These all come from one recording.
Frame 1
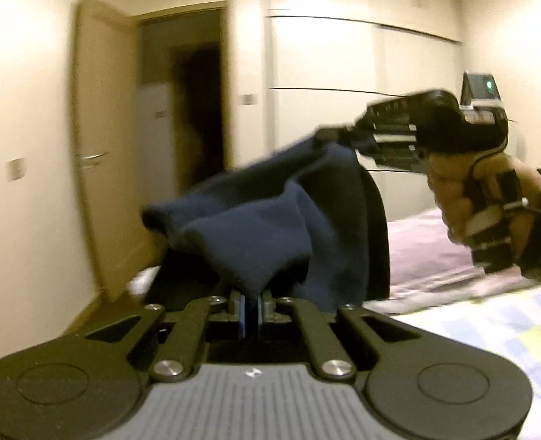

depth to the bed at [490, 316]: 81.8 cm
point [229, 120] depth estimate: 206.0 cm
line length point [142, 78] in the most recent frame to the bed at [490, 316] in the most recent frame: 276.0 cm
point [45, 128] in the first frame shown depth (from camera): 102.3 cm
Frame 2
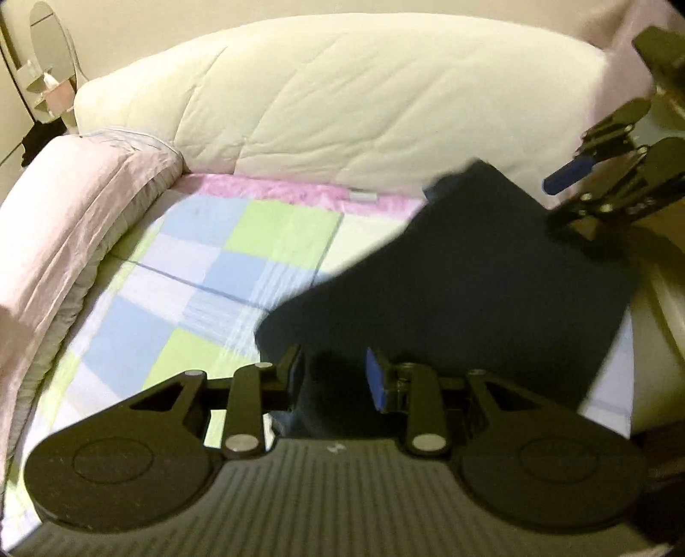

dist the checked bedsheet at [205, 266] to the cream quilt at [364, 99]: 33.3 cm
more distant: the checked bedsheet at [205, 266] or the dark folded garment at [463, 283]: the checked bedsheet
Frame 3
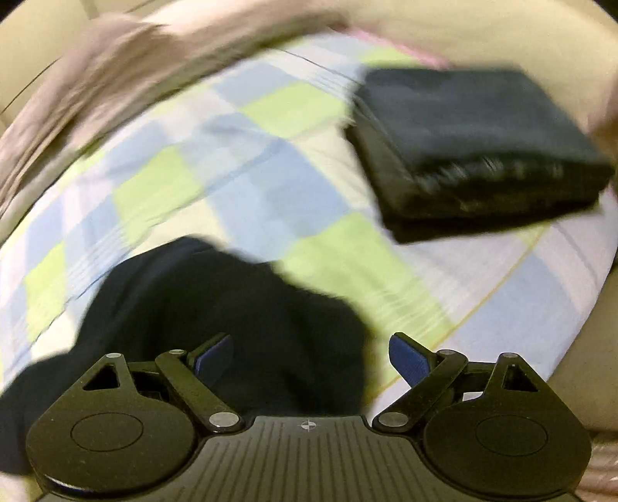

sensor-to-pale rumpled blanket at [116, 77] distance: 43.4 cm
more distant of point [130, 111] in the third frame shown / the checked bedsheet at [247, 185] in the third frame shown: point [130, 111] in the third frame shown
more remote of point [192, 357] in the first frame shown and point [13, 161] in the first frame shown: point [13, 161] in the first frame shown
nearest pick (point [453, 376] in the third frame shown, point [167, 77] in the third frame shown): point [453, 376] in the third frame shown
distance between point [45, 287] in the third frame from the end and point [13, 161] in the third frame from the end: 64.6 cm
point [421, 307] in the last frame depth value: 26.1 cm
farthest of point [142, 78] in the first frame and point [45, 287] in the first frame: point [142, 78] in the first frame
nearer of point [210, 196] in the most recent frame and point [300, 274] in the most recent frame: point [300, 274] in the most recent frame
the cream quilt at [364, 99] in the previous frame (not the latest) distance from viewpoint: 37.1 cm
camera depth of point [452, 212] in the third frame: 28.1 cm
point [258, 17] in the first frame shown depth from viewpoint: 182.3 cm
